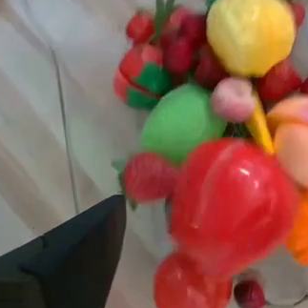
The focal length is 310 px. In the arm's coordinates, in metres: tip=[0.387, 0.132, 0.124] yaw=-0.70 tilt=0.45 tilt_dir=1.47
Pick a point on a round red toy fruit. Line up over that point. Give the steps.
Round red toy fruit: at (231, 204)
Spot straight below the gripper: (242, 196)
Gap right in the picture ~ -0.005 m
Gap up in the picture ~ -0.003 m
Picture right, in the arm's axes = (cos(yaw), sin(yaw)) = (cos(-0.70), sin(-0.70)) = (0.765, -0.644)
Picture up, in the arm's axes = (-sin(yaw), cos(yaw)) = (0.644, 0.765)
Move = gap right * picture right + gap up * picture up = -0.005 * (0.765, -0.644) + (-0.003) * (0.644, 0.765) = (-0.006, 0.001) m
New position = tip + move = (0.387, 0.132) + (-0.006, 0.001) = (0.381, 0.133) m
Distance to move = sqrt((-0.006)**2 + 0.001**2) = 0.006 m
Lined up already (within 0.02 m)? 0.006 < 0.02, so yes
